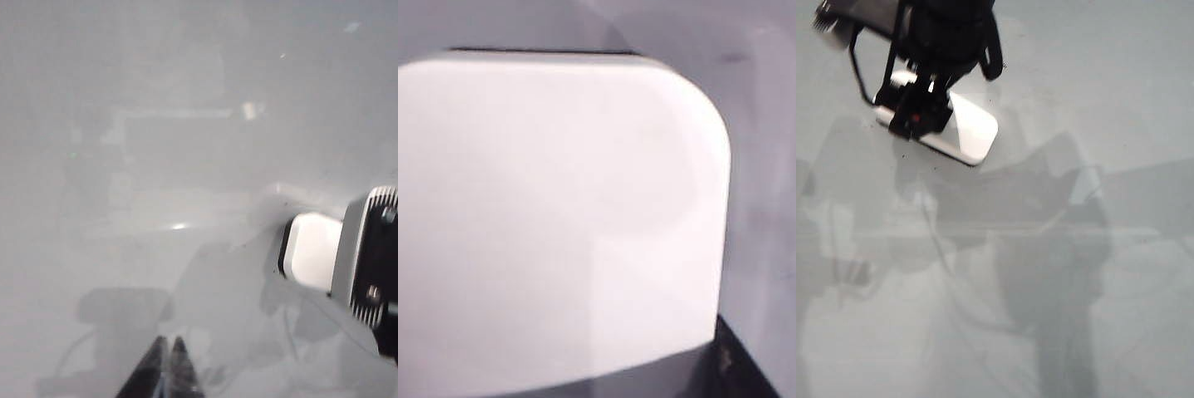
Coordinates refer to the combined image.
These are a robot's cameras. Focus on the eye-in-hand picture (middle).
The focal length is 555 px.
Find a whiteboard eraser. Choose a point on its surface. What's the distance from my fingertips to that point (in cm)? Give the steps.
Where the fingertips would meet: pixel (539, 338), depth ~ 9.6 cm
Whiteboard eraser: pixel (536, 235), depth ~ 9.0 cm
Forward = object depth - fingertip depth = 9.0 - 9.6 = -0.6 cm
Right of the fingertips ~ 0.0 cm
Down from the fingertips ~ -1.9 cm
Straight-line distance = sqrt(forward**2 + right**2 + down**2) = sqrt((-0.6)**2 + 0.0**2 + (-1.9)**2) = 2.0 cm
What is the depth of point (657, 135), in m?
0.089
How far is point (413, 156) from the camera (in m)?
0.086
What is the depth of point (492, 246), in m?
0.090
